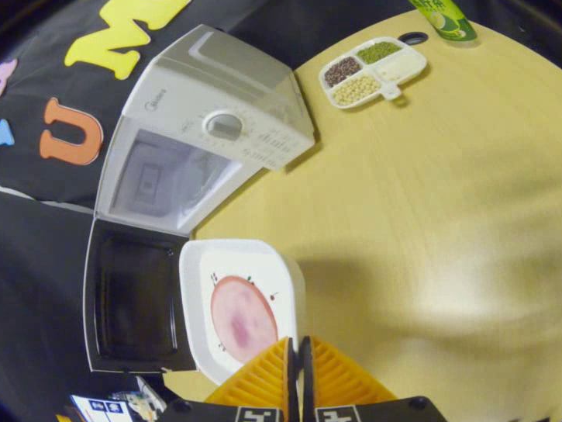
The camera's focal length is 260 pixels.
**Find the wooden table and give the pixel.**
<490, 212>

**what is distance of the compartment tray to the camera
Measure in centimeters. Tell me briefly.**
About 28.7 centimetres from the camera.

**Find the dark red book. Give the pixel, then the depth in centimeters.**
I don't see a dark red book.

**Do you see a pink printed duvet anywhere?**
No

